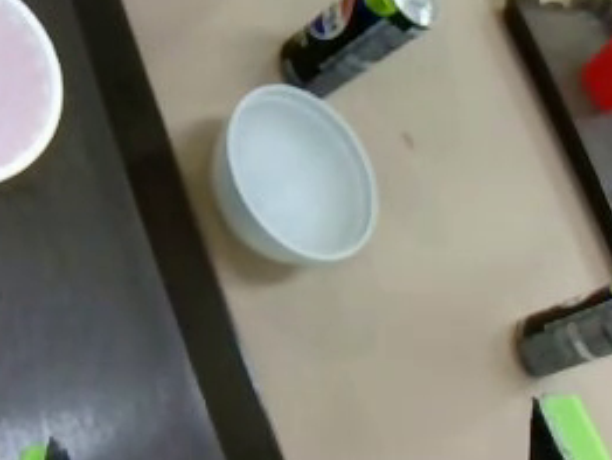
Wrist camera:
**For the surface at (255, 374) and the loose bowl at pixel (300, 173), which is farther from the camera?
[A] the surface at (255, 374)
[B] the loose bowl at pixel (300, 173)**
[B] the loose bowl at pixel (300, 173)

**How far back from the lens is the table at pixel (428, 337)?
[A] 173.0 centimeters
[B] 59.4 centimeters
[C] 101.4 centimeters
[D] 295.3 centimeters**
[B] 59.4 centimeters

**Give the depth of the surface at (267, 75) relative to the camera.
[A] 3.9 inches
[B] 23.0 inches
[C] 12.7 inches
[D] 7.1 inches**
[B] 23.0 inches

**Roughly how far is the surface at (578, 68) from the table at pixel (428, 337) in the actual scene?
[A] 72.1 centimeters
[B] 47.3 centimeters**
[B] 47.3 centimeters

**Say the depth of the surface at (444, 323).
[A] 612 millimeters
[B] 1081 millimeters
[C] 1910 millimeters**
[A] 612 millimeters

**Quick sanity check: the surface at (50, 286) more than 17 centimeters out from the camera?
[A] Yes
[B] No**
[A] Yes

